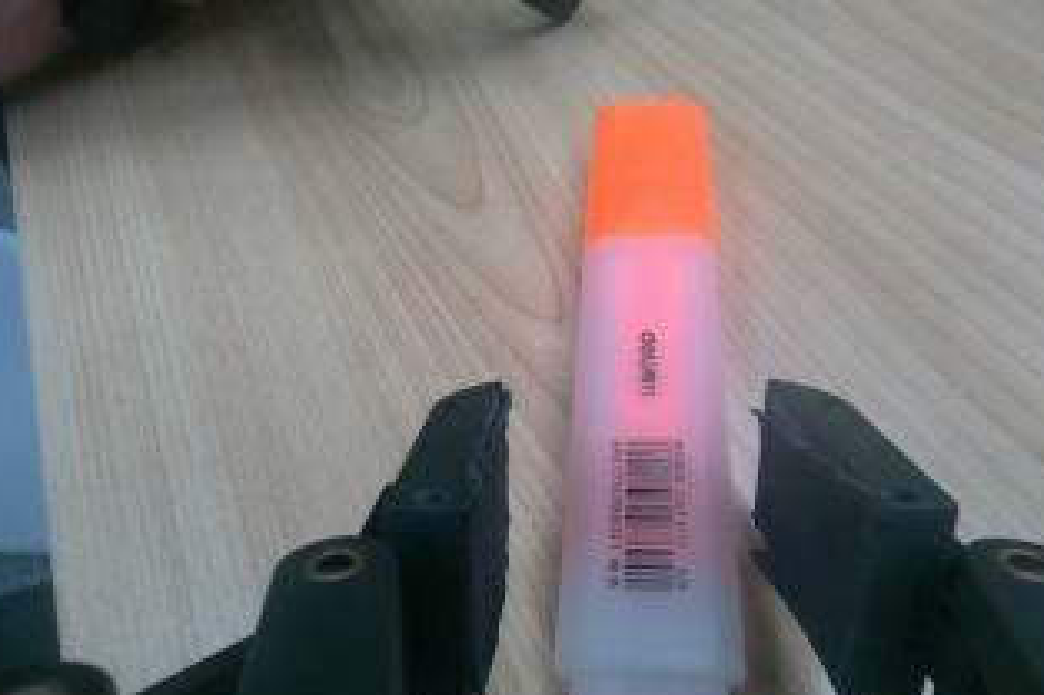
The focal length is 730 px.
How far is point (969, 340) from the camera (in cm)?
13.1
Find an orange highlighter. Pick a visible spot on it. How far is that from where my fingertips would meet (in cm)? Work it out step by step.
Where the fingertips would meet: at (631, 440), depth ≈ 11.2 cm
Orange highlighter: at (650, 656), depth ≈ 9.4 cm
Ahead = object depth - fingertip depth = 9.4 - 11.2 = -1.8 cm
Right of the fingertips ≈ 0.1 cm
Down from the fingertips ≈ 2.7 cm
Total distance = √(ahead² + right² + down²) = √((-1.8)² + 0.1² + 2.7²) = 3.2 cm
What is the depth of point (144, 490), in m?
0.132
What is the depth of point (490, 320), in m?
0.145
